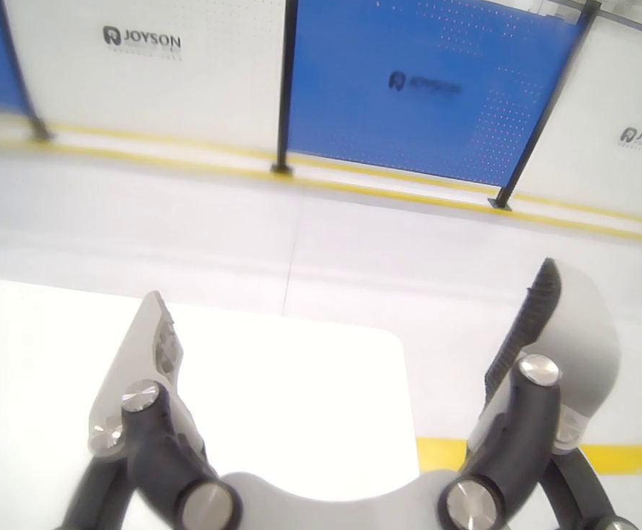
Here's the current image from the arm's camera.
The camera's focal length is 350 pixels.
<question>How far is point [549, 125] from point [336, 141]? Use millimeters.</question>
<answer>roughly 1291 mm</answer>
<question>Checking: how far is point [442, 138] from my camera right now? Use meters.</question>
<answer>It's 2.055 m away.</answer>
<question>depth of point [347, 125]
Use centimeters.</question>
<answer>Point [347, 125] sits about 205.6 cm away.</answer>
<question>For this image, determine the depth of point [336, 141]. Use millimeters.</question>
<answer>2121 mm or so.</answer>
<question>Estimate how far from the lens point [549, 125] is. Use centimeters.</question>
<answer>The camera is 197.1 cm from point [549, 125].</answer>
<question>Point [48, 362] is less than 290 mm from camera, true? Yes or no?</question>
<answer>No</answer>
